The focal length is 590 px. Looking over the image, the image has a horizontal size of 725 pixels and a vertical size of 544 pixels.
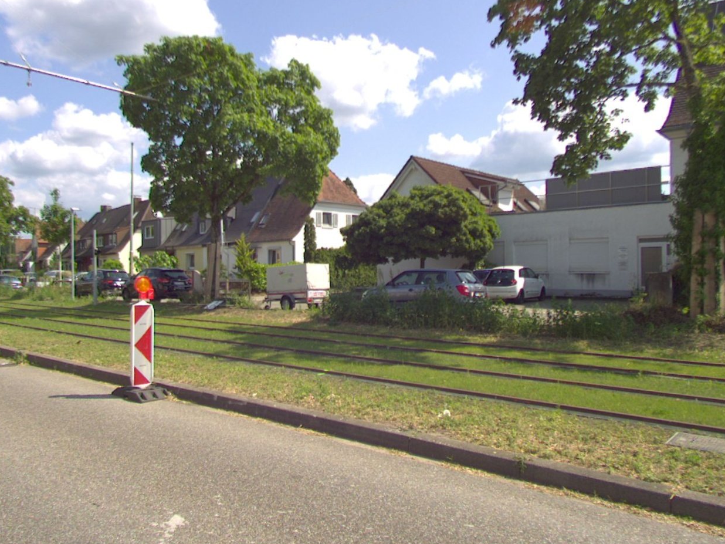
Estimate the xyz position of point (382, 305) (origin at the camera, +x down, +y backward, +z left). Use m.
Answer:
(0.88, -16.07, -0.53)

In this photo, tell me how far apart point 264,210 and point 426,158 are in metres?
15.8

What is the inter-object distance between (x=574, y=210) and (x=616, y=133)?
1425 cm

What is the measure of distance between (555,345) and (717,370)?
9.56 feet

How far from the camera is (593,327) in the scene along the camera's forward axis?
40.9 ft

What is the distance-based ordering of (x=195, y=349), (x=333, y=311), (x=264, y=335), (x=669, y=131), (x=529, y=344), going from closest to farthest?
(x=195, y=349) → (x=529, y=344) → (x=264, y=335) → (x=333, y=311) → (x=669, y=131)

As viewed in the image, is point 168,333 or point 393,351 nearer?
point 393,351

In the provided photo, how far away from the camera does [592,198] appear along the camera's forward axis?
91.3 feet

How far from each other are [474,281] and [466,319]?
7.65 feet

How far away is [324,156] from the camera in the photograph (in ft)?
72.2

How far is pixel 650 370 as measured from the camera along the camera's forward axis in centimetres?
835

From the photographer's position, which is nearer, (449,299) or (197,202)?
(449,299)

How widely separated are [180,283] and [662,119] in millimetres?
20943

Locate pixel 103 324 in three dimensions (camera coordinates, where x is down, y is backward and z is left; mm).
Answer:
(1439, -15962, 7253)

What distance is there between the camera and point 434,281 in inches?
656

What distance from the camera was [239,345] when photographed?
36.8ft

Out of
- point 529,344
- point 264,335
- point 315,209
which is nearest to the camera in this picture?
point 529,344

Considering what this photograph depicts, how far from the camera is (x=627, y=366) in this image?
336 inches

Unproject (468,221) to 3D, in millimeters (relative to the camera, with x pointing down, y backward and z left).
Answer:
(-2206, -26602, -4714)

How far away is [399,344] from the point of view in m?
11.3

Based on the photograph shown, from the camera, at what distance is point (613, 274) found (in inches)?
1055

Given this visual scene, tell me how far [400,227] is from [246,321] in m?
11.2

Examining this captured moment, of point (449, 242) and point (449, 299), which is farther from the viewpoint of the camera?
point (449, 242)
